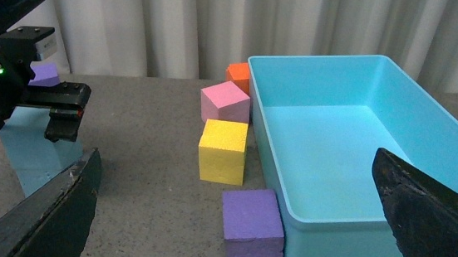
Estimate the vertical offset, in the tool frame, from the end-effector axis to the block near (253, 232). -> Move 22.0cm down.
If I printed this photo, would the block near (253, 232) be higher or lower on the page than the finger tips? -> The block near (253, 232) is lower in the photo.
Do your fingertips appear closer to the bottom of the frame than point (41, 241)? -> No.
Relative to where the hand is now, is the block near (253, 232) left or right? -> Right, I think.
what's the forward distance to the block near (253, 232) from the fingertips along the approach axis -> Approx. 13.0cm.
